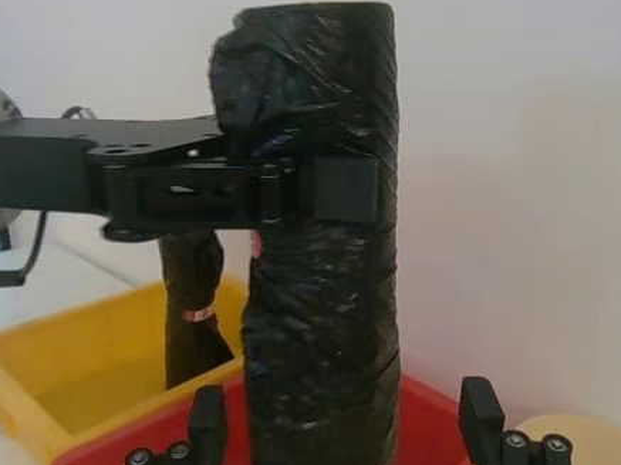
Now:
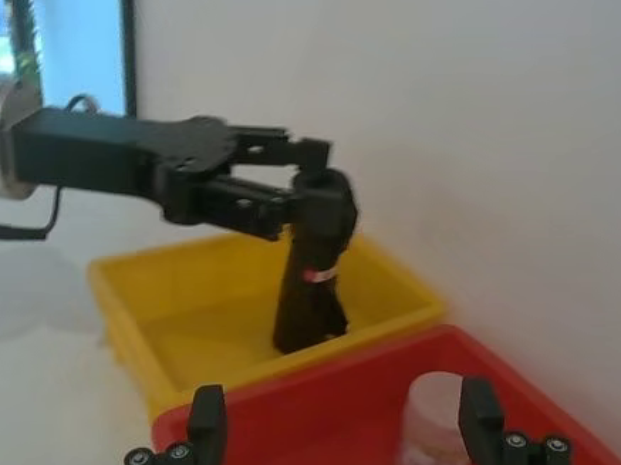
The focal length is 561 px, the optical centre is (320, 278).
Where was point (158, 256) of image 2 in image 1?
[40, 326]
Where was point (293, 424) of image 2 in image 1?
hidden
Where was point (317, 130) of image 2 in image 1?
hidden
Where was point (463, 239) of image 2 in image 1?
hidden
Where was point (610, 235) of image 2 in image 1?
[434, 235]
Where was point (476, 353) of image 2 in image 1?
hidden
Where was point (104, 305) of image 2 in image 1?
out of view
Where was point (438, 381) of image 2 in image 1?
hidden
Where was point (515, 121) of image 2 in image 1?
hidden
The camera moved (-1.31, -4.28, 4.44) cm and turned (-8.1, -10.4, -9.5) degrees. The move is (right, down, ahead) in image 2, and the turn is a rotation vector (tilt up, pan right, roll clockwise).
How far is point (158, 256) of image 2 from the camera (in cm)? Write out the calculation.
Match in image 1: (40, 326)
Lens distortion: small
Corrected for the turn = (40, 326) rotated by (8.1, 10.4, 9.5) degrees = (159, 210)
Disparity in y = 210 - 256 = -46 px
Pixels from centre = 210 - 278 = -68 px
Depth = (focal length · move down - pixels from centre · move ahead) / disparity = (561 · (-4.28) - (-68) · 4.44) / (-46) = (-2401.08 - (-301.92)) / (-46) = -2099.16 / (-46) = 45.6 cm
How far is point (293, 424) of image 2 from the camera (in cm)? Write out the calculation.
Match in image 1: hidden, so can't triangulate
Depth by eye ≈ 37.5 cm
